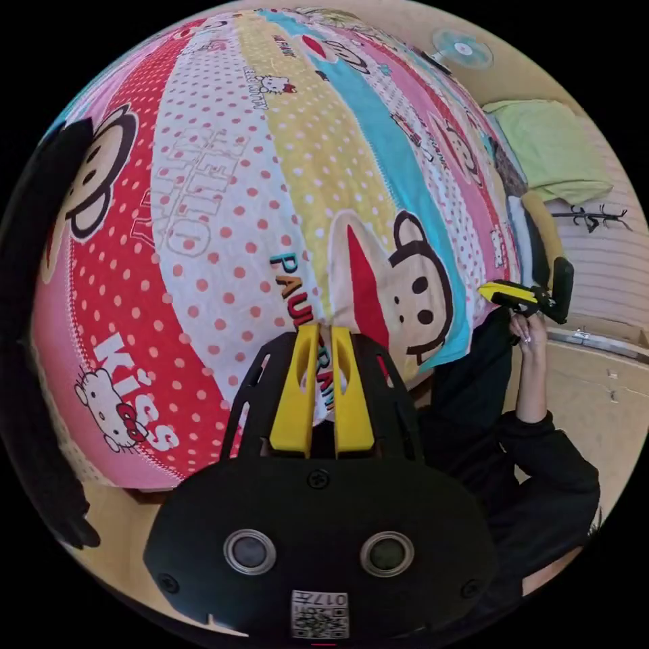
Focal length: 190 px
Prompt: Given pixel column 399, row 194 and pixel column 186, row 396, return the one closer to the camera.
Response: Pixel column 186, row 396 sits closer.

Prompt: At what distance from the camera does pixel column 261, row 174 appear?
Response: I'd estimate 11.9 centimetres.

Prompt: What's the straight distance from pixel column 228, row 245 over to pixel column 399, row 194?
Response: Around 18.9 centimetres, point to point.

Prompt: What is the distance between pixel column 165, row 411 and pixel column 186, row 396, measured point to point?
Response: About 2.7 centimetres.

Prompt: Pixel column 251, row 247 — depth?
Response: 12.5 centimetres.

